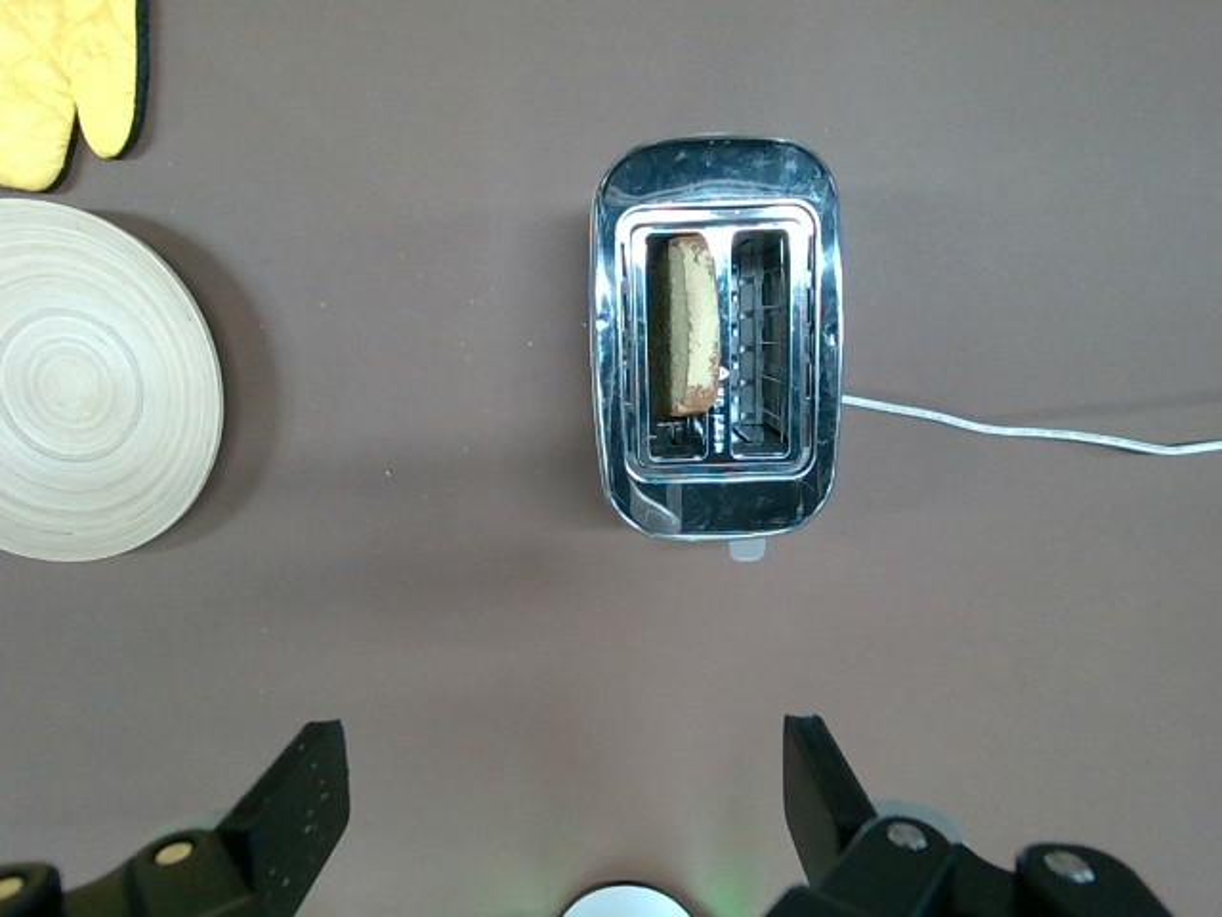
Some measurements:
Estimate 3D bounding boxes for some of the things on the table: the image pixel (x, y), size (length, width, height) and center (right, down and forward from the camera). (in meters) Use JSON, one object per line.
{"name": "silver toaster", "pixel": [716, 321], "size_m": [0.267, 0.150, 0.217], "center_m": [0.069, -0.069, 0.527]}

